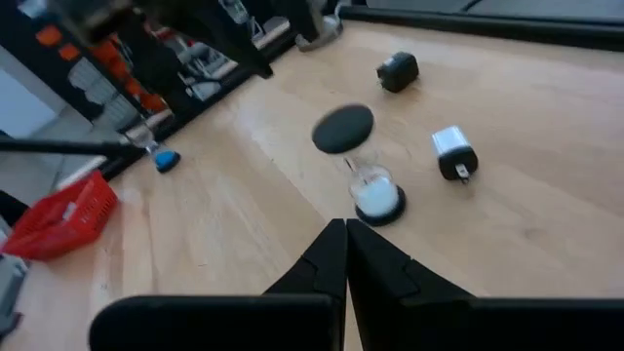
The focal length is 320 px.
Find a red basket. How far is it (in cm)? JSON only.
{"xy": [61, 224], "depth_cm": 45.5}
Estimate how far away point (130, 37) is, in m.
0.51
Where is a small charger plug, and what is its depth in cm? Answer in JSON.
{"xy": [458, 161], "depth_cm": 25.3}
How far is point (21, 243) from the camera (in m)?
0.47
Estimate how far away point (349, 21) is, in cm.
62.6
